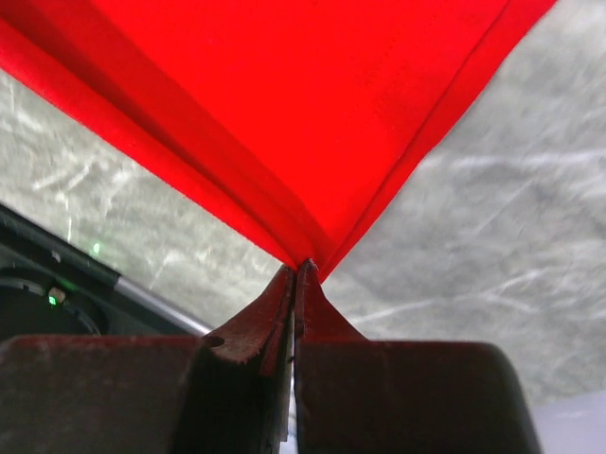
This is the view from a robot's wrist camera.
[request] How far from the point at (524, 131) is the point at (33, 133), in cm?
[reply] About 18.1 cm
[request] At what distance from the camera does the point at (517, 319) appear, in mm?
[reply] About 176 mm
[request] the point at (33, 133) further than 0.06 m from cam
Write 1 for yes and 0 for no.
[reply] 1
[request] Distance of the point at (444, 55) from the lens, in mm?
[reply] About 106 mm
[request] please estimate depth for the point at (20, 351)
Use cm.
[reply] About 3.3 cm
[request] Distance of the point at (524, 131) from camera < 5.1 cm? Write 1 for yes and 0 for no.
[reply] 0
